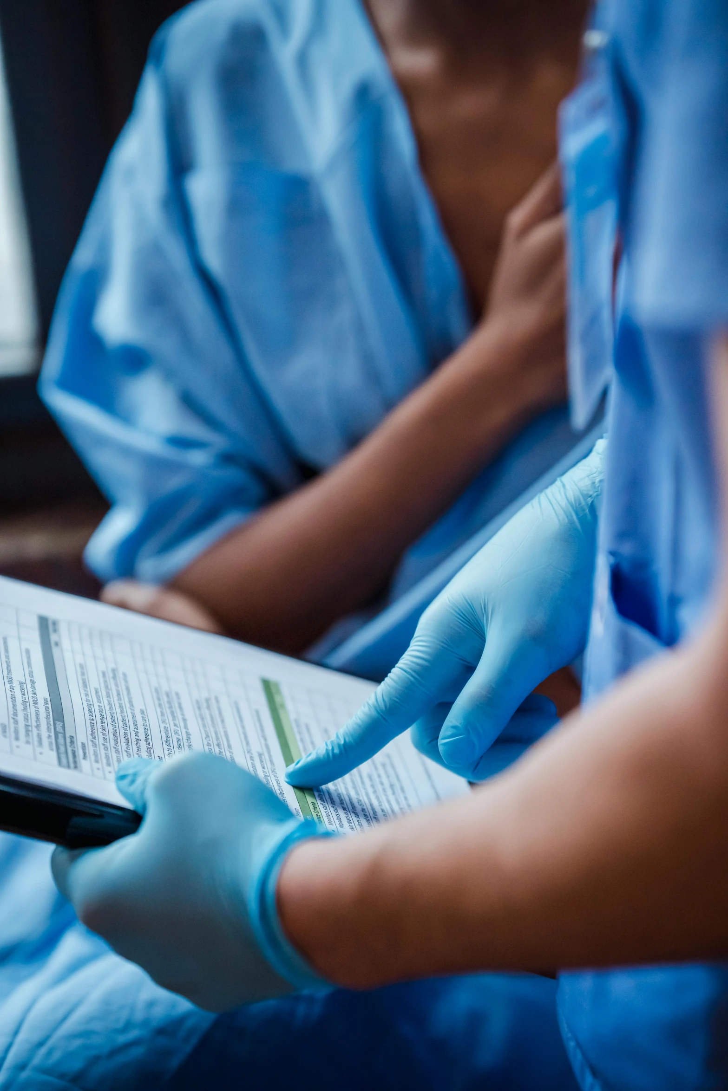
The distance between the lens and the folded gown sleeve is 977 mm.
